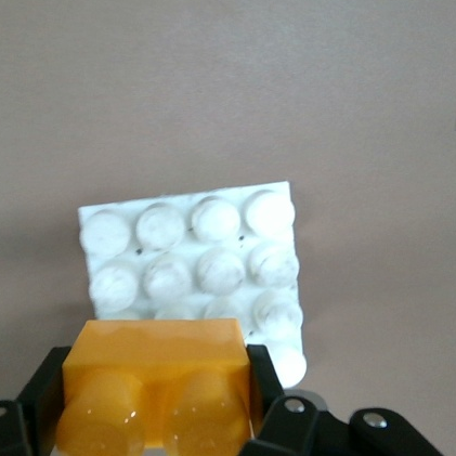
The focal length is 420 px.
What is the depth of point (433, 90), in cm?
25.4
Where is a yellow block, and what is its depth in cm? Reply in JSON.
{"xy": [151, 383], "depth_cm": 13.8}
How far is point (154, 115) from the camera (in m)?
0.250
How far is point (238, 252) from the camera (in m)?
0.255
